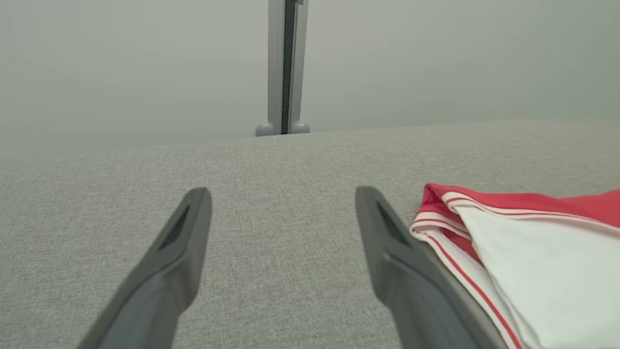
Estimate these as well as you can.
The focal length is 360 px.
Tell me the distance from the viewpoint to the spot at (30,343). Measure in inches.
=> About 6.9 inches
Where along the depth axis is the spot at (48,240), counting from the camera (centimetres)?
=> About 23.9 centimetres
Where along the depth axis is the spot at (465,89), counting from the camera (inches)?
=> About 32.1 inches
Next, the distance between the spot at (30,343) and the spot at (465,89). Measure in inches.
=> About 33.6 inches
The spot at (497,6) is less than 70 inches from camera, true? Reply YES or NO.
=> YES
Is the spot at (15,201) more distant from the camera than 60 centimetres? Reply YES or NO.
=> NO
